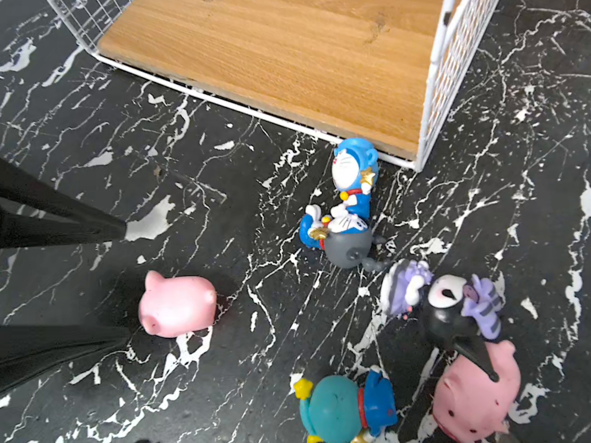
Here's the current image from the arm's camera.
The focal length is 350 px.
Does the photo show a nearby pig? (Y/N)
Y
Identify whichever of the spot at pixel <167, 240> and the spot at pixel <25, 129> lies farther from the camera.
the spot at pixel <25, 129>
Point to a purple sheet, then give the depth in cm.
not in the image
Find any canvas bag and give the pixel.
not in the image
Estimate the camera's range to the spot at pixel <517, 104>. Use cm.
23.5 centimetres
